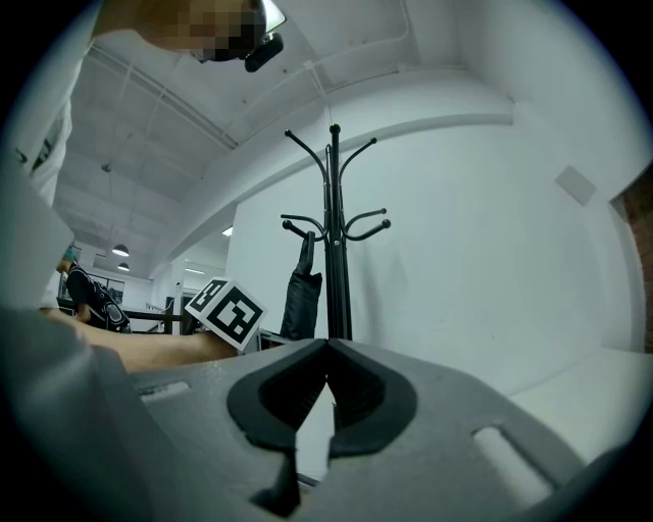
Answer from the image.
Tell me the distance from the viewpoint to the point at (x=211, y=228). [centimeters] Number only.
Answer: 195.4
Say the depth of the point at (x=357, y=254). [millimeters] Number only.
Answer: 719
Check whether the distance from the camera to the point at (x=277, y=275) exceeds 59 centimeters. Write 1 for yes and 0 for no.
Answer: 1
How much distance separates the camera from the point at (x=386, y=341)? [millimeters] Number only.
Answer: 552
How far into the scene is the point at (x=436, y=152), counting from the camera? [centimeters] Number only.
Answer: 67.6
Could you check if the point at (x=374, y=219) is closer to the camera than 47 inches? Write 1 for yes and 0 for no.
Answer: 1
